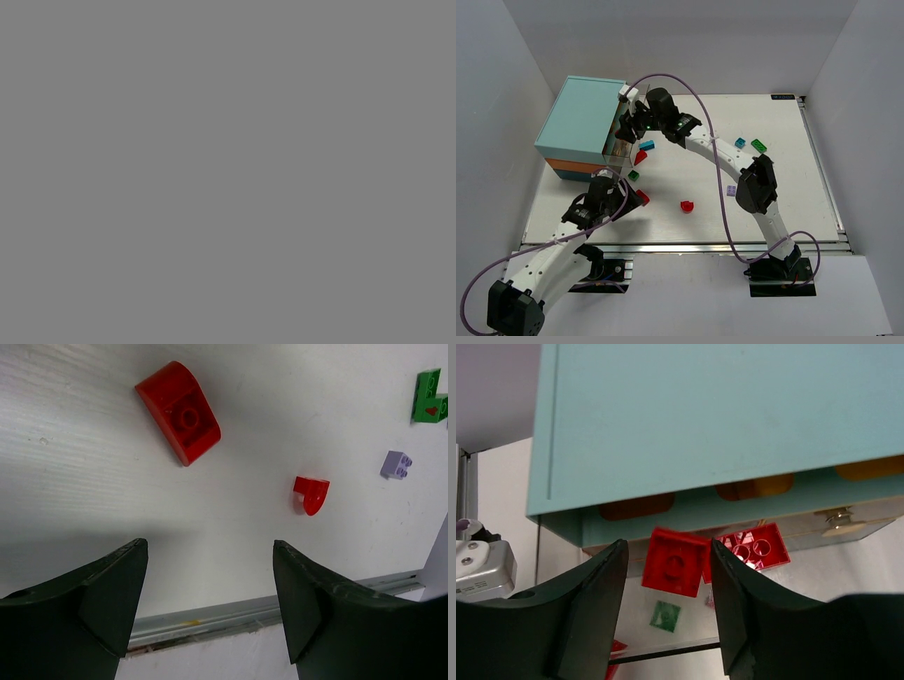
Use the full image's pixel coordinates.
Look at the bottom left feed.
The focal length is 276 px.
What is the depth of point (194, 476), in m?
0.218
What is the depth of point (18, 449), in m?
0.150
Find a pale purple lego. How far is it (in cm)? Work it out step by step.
Location: (395, 463)
Opposite edges: (391, 477), (402, 452)
Span in pixels = sqrt((402 - 391)^2 + (477 - 452)^2) = 27 px
Actual span: about 3.6 cm
Distance = focal length * actual span / span in pixels = 276 * 3.6 / 27 = 36.8 cm
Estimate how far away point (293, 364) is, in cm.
23.8
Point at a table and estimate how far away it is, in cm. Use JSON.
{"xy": [84, 484], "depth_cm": 17.5}
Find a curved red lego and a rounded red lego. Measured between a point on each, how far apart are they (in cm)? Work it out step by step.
Curved red lego: pixel (178, 412), depth: about 17.4 cm
Rounded red lego: pixel (309, 494), depth: about 28.3 cm
Gap in the image plane: about 12.7 cm
Depth gap = 28.3 - 17.4 = 10.9 cm
Straight-line distance = sqrt(gap in the image plane^2 + depth gap^2) = sqrt(12.7^2 + 10.9^2) = 16.7 cm
